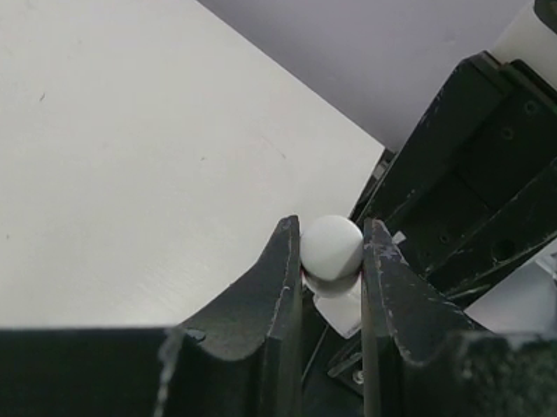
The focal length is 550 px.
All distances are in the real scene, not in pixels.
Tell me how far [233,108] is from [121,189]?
0.189m

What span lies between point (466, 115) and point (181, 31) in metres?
0.593

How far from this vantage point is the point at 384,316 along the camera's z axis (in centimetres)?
8.4

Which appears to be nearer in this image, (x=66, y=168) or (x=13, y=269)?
(x=13, y=269)

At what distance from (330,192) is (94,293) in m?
0.306

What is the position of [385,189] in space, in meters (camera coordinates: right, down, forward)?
(0.043, -0.008, 0.218)

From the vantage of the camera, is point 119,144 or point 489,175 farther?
point 119,144

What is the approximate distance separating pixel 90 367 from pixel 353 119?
0.825 m

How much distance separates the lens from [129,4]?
707 mm

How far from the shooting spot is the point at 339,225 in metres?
0.129

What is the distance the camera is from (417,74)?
0.745m

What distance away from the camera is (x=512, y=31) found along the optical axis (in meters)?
0.198

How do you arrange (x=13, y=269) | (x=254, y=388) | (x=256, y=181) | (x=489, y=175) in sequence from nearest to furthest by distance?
(x=254, y=388) → (x=489, y=175) → (x=13, y=269) → (x=256, y=181)

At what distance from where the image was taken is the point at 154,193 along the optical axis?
1.919 ft

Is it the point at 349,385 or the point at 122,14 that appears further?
the point at 122,14

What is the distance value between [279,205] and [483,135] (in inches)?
17.52

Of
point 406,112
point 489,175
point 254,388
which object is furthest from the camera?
point 406,112

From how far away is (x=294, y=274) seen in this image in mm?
106

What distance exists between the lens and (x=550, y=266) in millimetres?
778

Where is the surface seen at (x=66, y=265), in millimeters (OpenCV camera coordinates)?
(-186, 49, 512)

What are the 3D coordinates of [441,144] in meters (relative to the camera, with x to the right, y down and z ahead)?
(0.063, -0.025, 0.207)

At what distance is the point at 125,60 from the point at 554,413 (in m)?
0.682

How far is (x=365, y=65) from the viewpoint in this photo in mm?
770
